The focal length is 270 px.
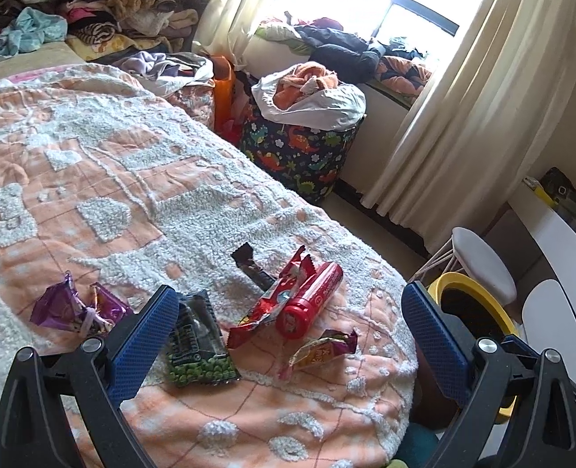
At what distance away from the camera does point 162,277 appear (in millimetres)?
209

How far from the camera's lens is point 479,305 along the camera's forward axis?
0.407 meters

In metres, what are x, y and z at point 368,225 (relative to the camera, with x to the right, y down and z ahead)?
(0.443, -0.044, 1.464)

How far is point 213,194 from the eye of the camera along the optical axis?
1.004 ft

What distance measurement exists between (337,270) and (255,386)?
0.138 metres

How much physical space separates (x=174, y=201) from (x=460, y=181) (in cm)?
133.9

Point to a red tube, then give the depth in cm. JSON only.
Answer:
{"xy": [309, 300], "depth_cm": 22.2}

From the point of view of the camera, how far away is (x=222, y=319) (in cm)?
21.5

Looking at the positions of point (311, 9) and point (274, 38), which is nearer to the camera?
point (274, 38)

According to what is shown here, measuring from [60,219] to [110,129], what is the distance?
194 millimetres

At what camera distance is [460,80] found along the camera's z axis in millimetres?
902

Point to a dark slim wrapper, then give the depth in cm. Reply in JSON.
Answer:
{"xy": [253, 271], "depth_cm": 24.2}

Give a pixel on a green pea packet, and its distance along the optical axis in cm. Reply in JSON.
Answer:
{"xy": [198, 354], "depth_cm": 16.5}

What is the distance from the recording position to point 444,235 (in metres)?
1.270

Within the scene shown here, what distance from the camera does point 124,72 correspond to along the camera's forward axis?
47.3 cm

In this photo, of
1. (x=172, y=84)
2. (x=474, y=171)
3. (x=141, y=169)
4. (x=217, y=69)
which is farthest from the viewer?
(x=217, y=69)

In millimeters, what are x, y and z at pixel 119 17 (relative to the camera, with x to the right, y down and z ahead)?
(-889, -1105, 881)

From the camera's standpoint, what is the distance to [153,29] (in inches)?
41.44

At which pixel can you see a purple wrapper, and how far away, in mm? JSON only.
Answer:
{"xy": [77, 307], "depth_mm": 131}

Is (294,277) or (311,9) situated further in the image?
(311,9)

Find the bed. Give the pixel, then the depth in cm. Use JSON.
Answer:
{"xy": [64, 180], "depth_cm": 21.8}

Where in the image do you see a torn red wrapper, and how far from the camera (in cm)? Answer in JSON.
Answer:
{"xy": [273, 309], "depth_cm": 20.9}

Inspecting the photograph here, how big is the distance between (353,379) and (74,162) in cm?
37.1
